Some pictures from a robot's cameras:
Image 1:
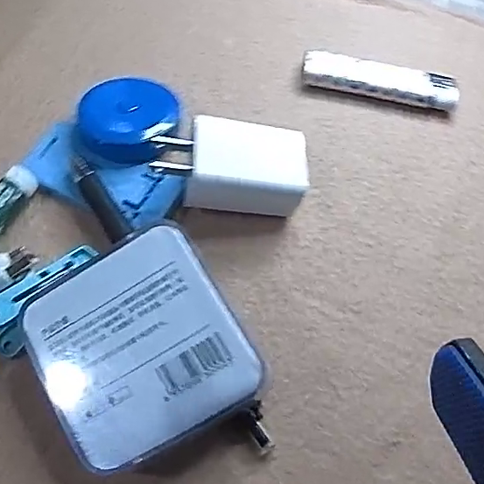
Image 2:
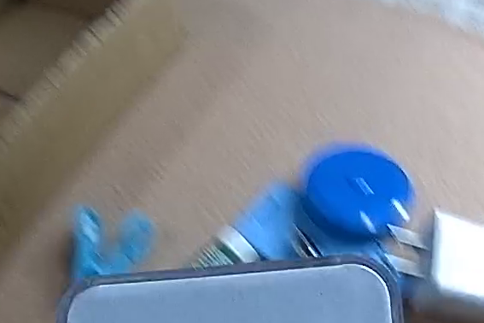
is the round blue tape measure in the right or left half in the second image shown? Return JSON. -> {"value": "right"}
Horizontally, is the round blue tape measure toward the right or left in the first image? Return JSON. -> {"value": "left"}
